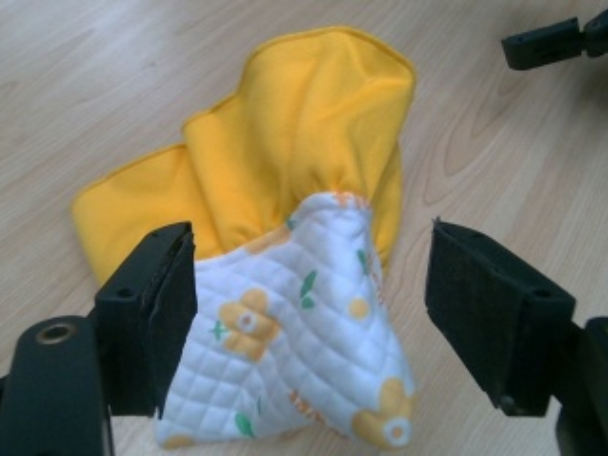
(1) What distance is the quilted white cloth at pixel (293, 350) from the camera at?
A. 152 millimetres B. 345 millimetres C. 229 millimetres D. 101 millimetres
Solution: A
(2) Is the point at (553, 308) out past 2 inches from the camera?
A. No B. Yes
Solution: B
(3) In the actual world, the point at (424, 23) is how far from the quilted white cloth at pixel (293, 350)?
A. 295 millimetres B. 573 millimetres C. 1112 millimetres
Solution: A
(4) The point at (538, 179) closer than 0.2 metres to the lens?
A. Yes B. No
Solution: B
